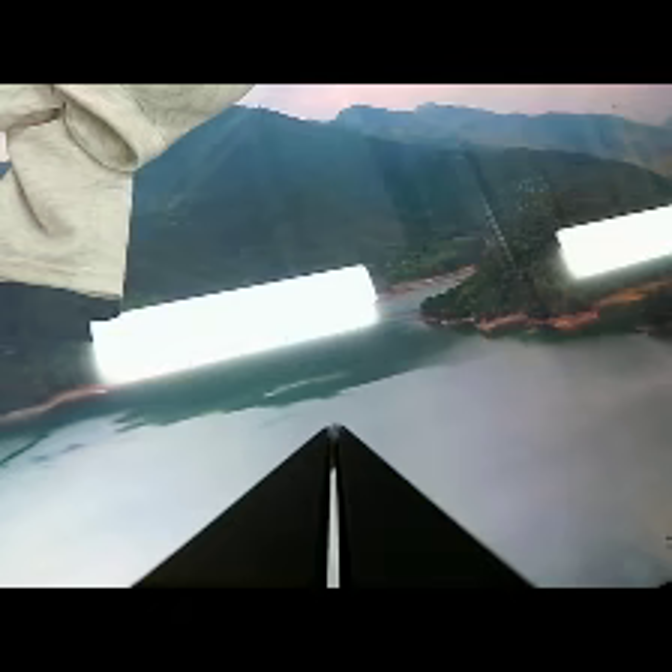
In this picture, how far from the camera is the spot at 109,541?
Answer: About 44 centimeters.
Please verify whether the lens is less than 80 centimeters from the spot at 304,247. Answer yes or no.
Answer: Yes.
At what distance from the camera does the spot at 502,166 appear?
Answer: About 64 centimeters.
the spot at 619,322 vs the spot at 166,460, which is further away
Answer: The spot at 619,322.
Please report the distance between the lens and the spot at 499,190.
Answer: About 63 centimeters.
